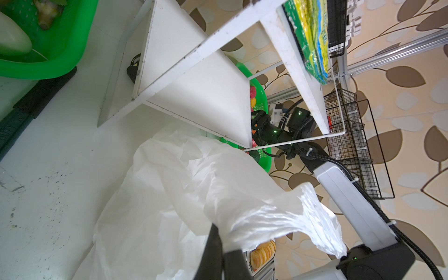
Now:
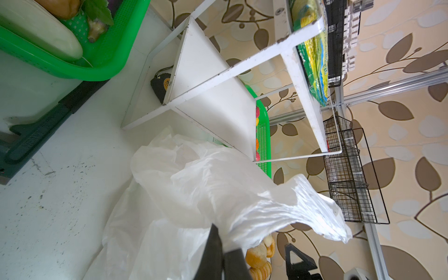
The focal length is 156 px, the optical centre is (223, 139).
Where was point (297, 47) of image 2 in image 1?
[284, 8]
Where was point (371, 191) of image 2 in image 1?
[376, 166]
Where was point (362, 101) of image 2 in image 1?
[367, 69]
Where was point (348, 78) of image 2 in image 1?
[352, 44]
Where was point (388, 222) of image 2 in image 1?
[392, 196]
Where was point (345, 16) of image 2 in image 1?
out of view
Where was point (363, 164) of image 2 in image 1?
[368, 139]
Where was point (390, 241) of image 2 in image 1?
[394, 214]
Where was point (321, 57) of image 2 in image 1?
[319, 21]
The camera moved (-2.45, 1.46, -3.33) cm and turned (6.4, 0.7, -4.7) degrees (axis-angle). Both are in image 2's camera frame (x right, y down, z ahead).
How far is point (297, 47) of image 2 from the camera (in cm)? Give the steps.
Match in image 1: (284, 8)
Lens distortion: small, but non-square pixels can throw off triangulation
Depth ≈ 15.9 cm
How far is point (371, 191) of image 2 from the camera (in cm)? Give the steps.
Match in image 1: (376, 166)
Lens distortion: small
Corrected for the turn = (376, 166) rotated by (-6.4, -0.7, 4.7) degrees = (373, 197)
Shift in y = 197 - 191 = 6 px, too small to triangulate
Depth ≈ 60.6 cm
